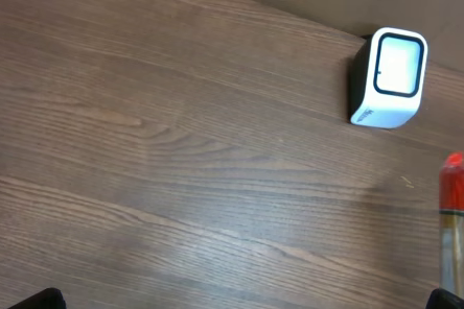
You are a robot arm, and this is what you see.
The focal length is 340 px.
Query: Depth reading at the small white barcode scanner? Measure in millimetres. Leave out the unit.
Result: 476
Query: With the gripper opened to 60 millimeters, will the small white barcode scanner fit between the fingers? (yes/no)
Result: no
